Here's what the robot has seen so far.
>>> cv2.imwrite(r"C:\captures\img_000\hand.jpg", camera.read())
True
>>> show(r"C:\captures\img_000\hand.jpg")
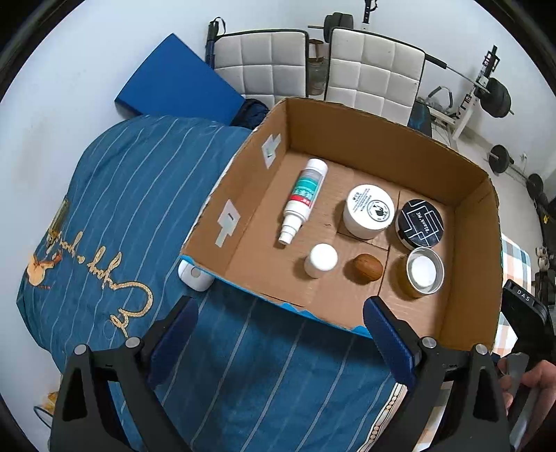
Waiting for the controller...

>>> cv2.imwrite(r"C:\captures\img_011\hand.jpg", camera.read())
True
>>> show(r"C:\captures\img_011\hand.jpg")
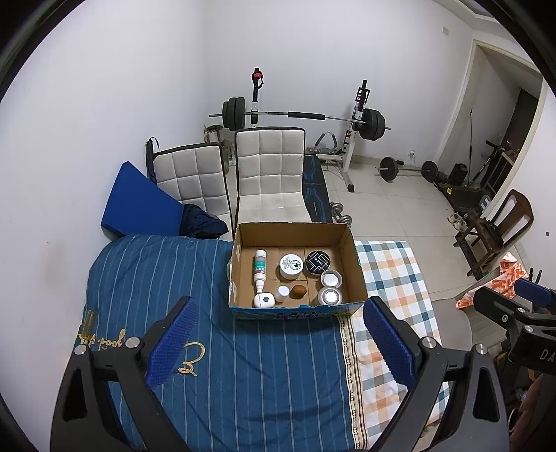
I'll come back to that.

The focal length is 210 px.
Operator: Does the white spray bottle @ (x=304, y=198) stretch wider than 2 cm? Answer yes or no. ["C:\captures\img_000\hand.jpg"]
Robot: Yes
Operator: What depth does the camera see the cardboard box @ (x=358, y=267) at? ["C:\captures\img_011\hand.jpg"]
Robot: Maybe 54.5 cm.
